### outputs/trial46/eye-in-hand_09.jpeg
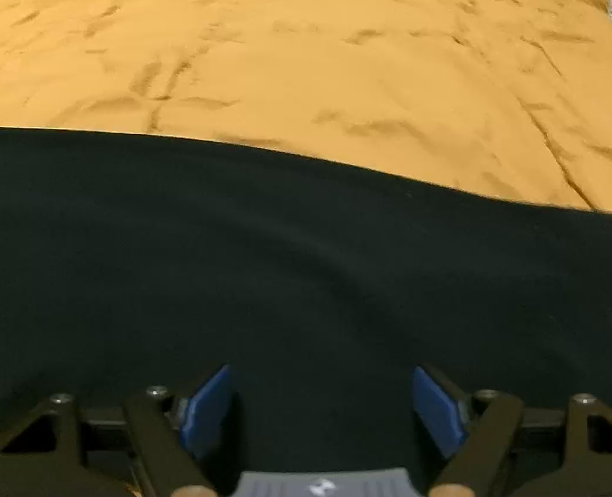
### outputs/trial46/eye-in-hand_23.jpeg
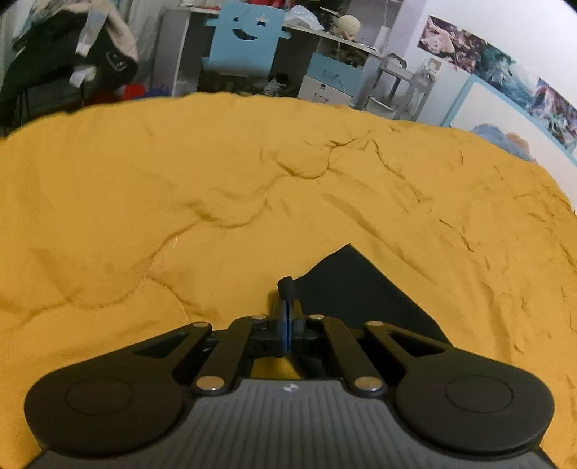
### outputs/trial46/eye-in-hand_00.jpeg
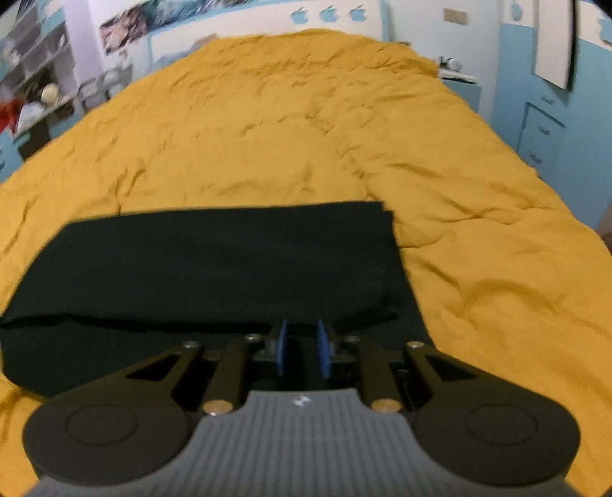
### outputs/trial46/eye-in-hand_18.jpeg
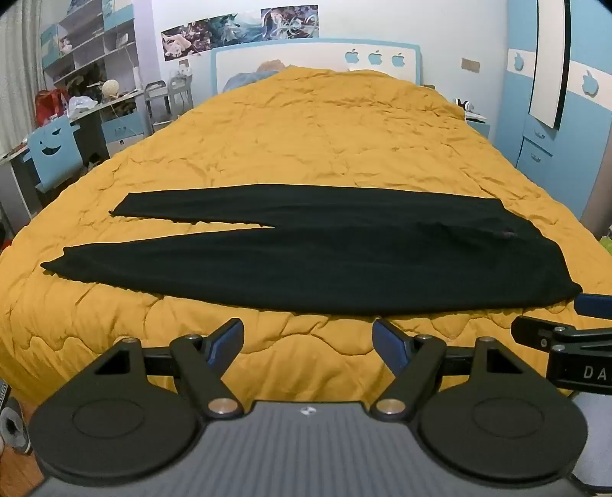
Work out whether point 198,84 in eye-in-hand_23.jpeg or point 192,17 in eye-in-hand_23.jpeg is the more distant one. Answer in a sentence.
Of the two, point 198,84 in eye-in-hand_23.jpeg and point 192,17 in eye-in-hand_23.jpeg, the farther is point 198,84 in eye-in-hand_23.jpeg.
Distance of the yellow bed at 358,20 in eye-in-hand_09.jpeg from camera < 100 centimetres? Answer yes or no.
yes
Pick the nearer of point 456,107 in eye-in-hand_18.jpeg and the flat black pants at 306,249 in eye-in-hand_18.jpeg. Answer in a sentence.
Looking at point 456,107 in eye-in-hand_18.jpeg and the flat black pants at 306,249 in eye-in-hand_18.jpeg, the camera sits closer to the flat black pants at 306,249 in eye-in-hand_18.jpeg.
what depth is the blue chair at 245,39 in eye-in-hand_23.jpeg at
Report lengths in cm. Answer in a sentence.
From where the picture was taken, the blue chair at 245,39 in eye-in-hand_23.jpeg is about 118.9 centimetres away.
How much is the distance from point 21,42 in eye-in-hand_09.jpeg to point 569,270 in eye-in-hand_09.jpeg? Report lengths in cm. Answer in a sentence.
The vector from point 21,42 in eye-in-hand_09.jpeg to point 569,270 in eye-in-hand_09.jpeg has a length of 79.3 centimetres.
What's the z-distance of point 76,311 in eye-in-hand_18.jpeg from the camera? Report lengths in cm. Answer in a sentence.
The distance from the camera to point 76,311 in eye-in-hand_18.jpeg is 28.9 centimetres.
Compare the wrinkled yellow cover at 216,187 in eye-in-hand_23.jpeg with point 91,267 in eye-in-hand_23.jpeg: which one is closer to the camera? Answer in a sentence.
Between the wrinkled yellow cover at 216,187 in eye-in-hand_23.jpeg and point 91,267 in eye-in-hand_23.jpeg, the one more in the foreground is point 91,267 in eye-in-hand_23.jpeg.
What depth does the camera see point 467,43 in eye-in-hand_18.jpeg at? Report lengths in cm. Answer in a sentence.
Measured from the camera, point 467,43 in eye-in-hand_18.jpeg is 145.6 centimetres away.
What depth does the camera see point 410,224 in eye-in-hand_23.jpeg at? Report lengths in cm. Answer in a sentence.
Seen from the camera, point 410,224 in eye-in-hand_23.jpeg lies at a depth of 31.9 centimetres.
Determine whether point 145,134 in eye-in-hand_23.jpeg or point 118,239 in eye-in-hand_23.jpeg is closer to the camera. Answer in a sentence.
Between point 145,134 in eye-in-hand_23.jpeg and point 118,239 in eye-in-hand_23.jpeg, the one more in the foreground is point 118,239 in eye-in-hand_23.jpeg.
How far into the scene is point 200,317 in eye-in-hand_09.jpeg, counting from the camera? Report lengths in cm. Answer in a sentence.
The estimated depth of point 200,317 in eye-in-hand_09.jpeg from the camera is 15.1 centimetres.
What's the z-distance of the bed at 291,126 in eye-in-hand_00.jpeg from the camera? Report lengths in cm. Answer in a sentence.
Seen from the camera, the bed at 291,126 in eye-in-hand_00.jpeg lies at a depth of 43.5 centimetres.
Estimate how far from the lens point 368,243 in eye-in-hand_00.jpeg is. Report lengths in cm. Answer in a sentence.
The picture puts point 368,243 in eye-in-hand_00.jpeg at a depth of 20.8 centimetres.
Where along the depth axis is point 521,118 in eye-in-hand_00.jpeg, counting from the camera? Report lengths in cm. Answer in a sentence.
The z-distance from the camera to point 521,118 in eye-in-hand_00.jpeg is 114.6 centimetres.
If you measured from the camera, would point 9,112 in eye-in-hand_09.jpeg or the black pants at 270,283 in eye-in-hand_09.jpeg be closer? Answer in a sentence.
Of point 9,112 in eye-in-hand_09.jpeg and the black pants at 270,283 in eye-in-hand_09.jpeg, nearest the camera position is the black pants at 270,283 in eye-in-hand_09.jpeg.
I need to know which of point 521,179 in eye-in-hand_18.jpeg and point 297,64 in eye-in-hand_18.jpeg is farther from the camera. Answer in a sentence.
Between point 521,179 in eye-in-hand_18.jpeg and point 297,64 in eye-in-hand_18.jpeg, the one lying at greater depth is point 297,64 in eye-in-hand_18.jpeg.
